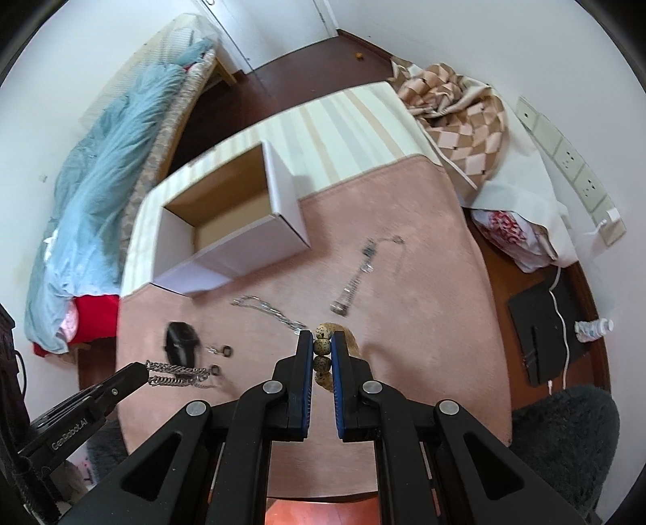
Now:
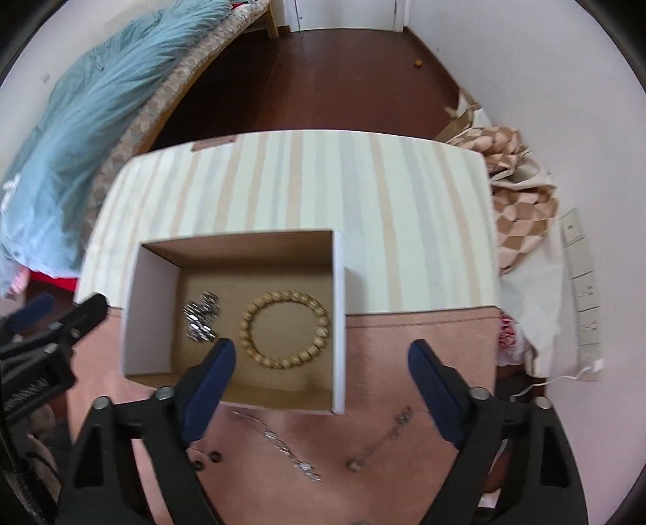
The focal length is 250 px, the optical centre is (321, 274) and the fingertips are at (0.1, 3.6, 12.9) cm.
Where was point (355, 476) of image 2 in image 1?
[346, 320]
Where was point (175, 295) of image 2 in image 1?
[191, 243]
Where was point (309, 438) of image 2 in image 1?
[294, 295]
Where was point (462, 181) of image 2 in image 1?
[367, 98]
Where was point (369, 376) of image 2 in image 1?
[328, 229]
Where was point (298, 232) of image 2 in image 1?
[241, 156]
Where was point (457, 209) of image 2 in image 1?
[365, 115]
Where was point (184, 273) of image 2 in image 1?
[196, 229]
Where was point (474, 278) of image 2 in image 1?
[392, 143]
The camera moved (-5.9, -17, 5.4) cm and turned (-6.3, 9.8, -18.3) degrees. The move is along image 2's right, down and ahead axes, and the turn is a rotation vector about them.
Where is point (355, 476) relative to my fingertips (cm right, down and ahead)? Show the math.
In image 1: (346, 320)
Lens distortion: too large to triangulate
Estimated depth: about 17.5 cm
Right of the camera: about 3.2 cm
Down from the camera: about 18.9 cm
From the fingertips = (right, down, depth) - fingertips = (3.2, 18.9, 17.5) - (0.1, 3.6, 12.9) = (3.1, 15.3, 4.6) cm
Between the fingers? no
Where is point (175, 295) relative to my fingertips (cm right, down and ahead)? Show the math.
In image 1: (191, 243)
Lens distortion: too large to triangulate
Estimated depth: about 23.3 cm
Right of the camera: about -15.5 cm
Down from the camera: about 2.2 cm
From the fingertips = (right, down, depth) - fingertips = (-15.5, 2.2, 23.3) - (0.1, 3.6, 12.9) = (-15.6, -1.4, 10.4) cm
Between the fingers? no
